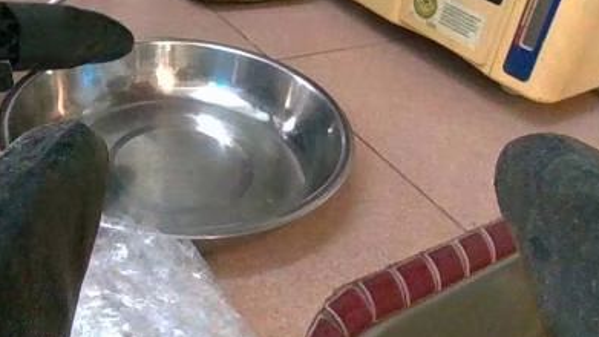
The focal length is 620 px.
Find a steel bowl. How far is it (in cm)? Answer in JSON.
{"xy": [227, 144], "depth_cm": 32.6}
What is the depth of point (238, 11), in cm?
46.7
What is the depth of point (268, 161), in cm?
31.7
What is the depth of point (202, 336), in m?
0.187
